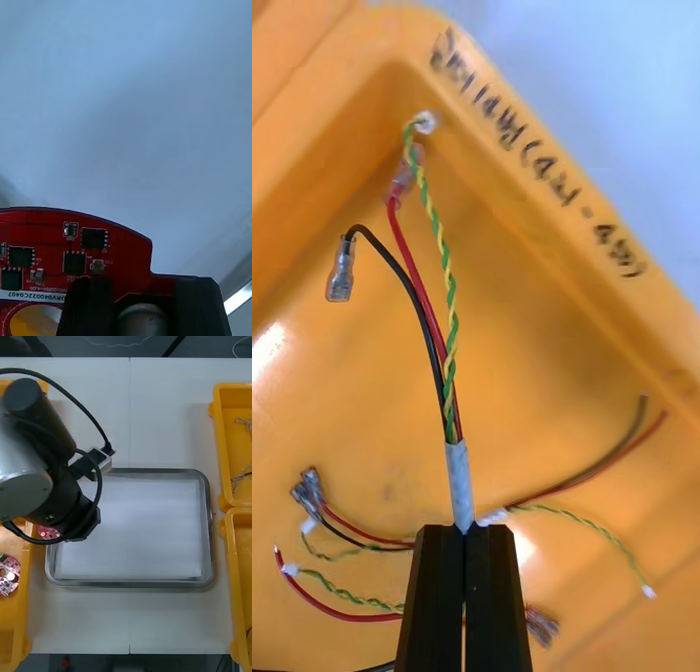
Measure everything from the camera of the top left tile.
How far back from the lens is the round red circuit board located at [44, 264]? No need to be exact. 112mm
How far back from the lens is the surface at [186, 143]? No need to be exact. 216mm
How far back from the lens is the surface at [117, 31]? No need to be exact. 188mm
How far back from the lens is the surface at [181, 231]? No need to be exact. 239mm
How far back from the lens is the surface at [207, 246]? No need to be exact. 246mm
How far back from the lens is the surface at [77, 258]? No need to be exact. 110mm
